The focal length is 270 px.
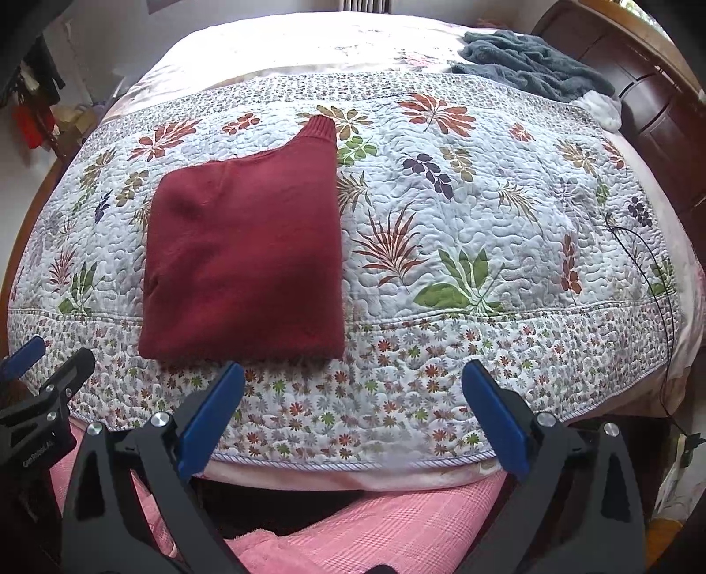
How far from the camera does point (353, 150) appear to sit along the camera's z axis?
39.2 centimetres

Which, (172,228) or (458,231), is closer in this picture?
(172,228)

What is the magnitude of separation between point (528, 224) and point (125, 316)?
1.920ft

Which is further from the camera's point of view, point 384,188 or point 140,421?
point 384,188

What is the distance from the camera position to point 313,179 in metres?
0.287

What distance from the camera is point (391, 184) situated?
35.5cm

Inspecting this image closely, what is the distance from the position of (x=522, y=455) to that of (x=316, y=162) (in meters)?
0.327

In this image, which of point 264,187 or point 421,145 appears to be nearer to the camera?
point 264,187

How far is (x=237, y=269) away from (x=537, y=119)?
750 millimetres

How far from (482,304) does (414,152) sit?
25.1 cm

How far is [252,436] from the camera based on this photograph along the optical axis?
23.2 cm

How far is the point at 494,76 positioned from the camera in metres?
0.509

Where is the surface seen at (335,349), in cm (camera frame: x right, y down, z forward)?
(-1.8, 5.5, 24.9)

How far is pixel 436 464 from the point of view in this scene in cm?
22.4

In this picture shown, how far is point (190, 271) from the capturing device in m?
0.247

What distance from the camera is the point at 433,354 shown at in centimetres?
27.2

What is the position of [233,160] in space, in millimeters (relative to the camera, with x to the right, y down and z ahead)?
(-165, -177, 311)

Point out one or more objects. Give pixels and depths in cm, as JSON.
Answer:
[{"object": "folded red sweater", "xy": [247, 261], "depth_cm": 25.4}]
